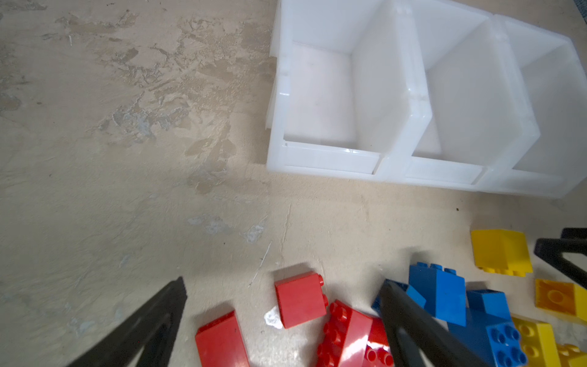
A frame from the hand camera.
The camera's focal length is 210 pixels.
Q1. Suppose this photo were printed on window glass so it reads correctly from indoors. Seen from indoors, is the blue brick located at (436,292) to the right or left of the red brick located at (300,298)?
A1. right

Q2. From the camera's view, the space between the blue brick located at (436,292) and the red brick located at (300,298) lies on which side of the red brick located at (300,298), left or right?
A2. right

